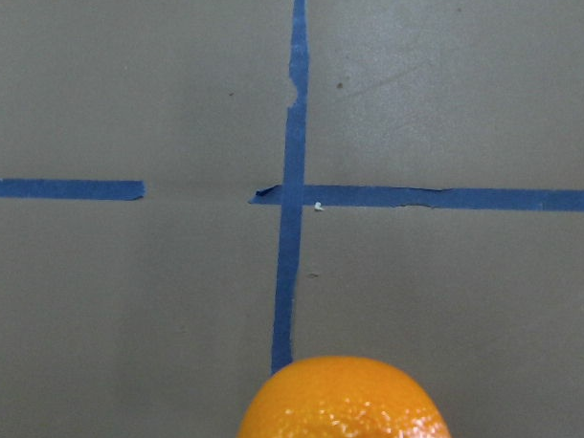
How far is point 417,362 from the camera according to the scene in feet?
0.617

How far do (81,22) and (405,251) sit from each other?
213mm

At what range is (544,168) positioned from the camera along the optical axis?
20.3 cm

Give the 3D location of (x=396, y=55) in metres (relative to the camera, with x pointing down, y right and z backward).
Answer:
(-0.083, 0.053, -0.223)

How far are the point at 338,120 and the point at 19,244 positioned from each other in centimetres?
16.7

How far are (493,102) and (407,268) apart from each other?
9.2 centimetres

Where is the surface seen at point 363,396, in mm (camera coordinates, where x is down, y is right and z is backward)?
(57, 23, -142)

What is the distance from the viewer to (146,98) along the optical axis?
0.230 m

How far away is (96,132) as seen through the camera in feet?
0.748

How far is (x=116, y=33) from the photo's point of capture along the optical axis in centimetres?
24.1

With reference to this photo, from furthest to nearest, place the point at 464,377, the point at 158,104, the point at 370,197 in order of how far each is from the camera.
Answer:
the point at 158,104
the point at 370,197
the point at 464,377

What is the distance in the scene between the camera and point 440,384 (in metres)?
0.185

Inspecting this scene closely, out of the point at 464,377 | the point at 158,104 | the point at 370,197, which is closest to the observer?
the point at 464,377

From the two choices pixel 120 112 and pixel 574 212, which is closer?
pixel 574 212

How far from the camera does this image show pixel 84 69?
9.36 inches

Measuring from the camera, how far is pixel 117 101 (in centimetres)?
23.1

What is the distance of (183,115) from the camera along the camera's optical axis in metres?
0.226

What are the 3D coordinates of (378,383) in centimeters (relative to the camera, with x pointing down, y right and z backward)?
(5.6, 2.9, -14.9)

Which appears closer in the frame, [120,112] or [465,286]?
[465,286]

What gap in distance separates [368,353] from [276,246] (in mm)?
62

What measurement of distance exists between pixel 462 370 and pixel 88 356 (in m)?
0.165

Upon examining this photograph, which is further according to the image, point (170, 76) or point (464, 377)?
point (170, 76)

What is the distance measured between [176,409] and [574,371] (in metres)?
0.169
